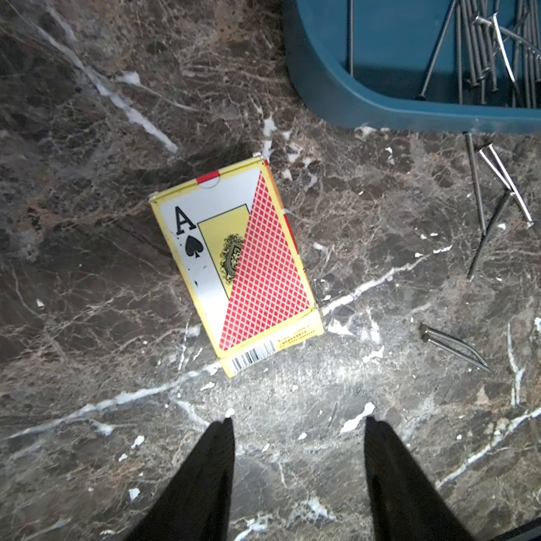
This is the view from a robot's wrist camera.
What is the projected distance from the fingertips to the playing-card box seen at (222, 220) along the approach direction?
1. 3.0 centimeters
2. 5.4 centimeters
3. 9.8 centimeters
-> 3.
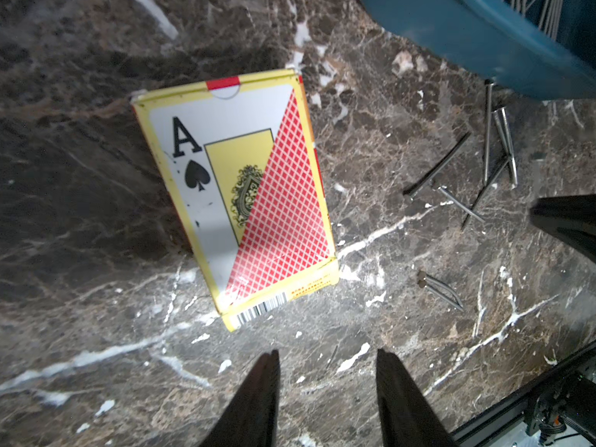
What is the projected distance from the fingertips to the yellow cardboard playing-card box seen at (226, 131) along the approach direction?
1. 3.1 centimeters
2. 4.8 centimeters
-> 2.
